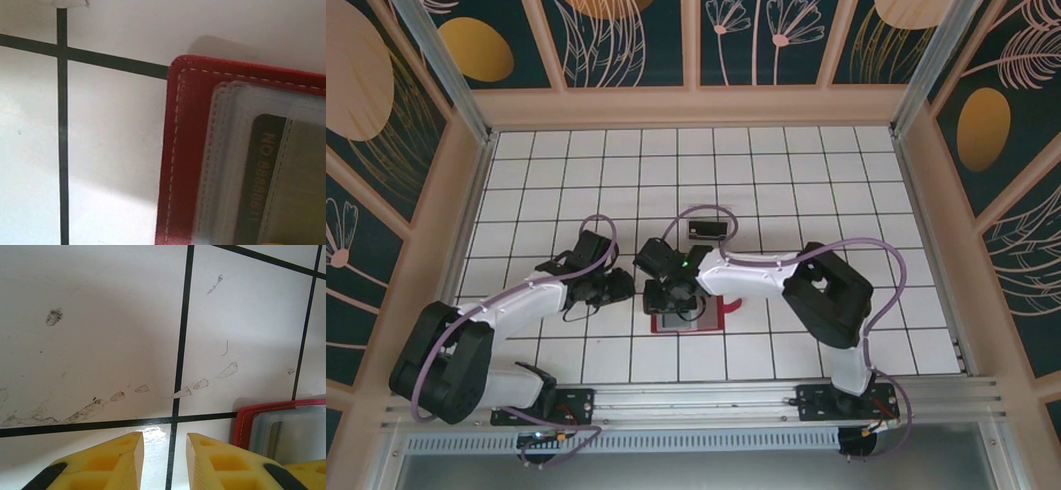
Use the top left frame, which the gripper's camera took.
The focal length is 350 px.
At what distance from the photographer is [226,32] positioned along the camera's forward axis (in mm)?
89

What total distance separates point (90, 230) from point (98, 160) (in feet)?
0.10

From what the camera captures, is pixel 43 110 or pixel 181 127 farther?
pixel 43 110

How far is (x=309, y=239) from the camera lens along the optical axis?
0.08 m

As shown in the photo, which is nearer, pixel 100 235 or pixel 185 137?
pixel 185 137

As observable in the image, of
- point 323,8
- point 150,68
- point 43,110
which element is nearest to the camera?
point 323,8

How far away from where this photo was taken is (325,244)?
82 millimetres

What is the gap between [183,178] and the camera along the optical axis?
0.10 metres

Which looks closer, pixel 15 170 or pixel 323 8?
pixel 323 8

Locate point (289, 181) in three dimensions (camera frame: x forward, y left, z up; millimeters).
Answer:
(81, -30, -14)

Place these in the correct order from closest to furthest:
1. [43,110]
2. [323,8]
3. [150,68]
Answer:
[323,8] < [150,68] < [43,110]

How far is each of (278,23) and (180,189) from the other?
0.05 metres

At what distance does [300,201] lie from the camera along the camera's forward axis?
8.1 centimetres

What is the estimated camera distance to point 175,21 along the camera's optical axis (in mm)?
95

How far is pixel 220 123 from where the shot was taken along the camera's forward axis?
89 millimetres

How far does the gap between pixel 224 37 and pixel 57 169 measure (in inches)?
2.99

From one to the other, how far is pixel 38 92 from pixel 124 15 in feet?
0.14

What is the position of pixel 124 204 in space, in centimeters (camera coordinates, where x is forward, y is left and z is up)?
(12.0, 1.3, -2.8)

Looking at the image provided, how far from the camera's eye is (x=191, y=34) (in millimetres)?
93

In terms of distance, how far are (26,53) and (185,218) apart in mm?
74

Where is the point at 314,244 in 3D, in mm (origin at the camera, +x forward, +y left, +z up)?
(83, -38, -30)

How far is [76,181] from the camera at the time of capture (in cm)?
12.6
